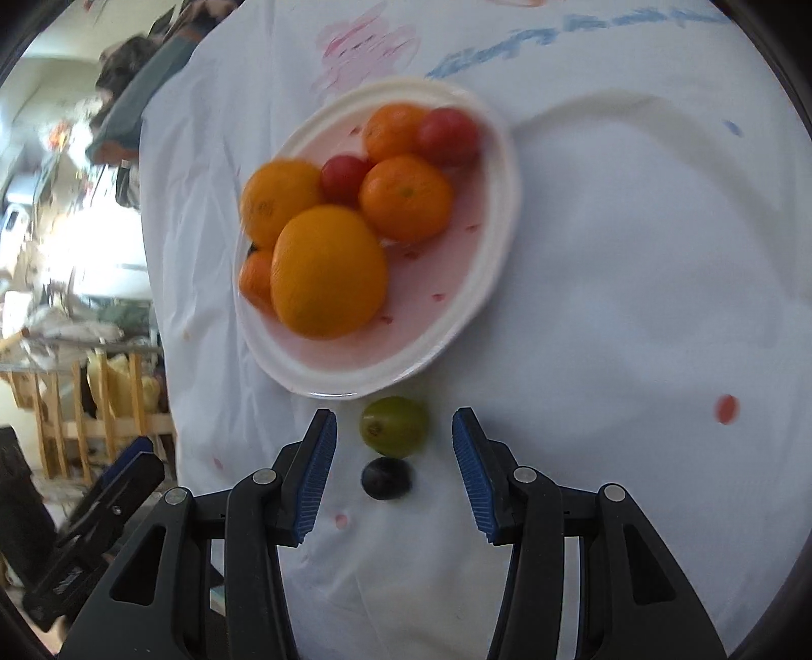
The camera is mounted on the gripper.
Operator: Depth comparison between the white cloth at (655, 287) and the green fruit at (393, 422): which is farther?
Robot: From the camera's viewpoint, the farther of the white cloth at (655, 287) and the green fruit at (393, 422) is the green fruit.
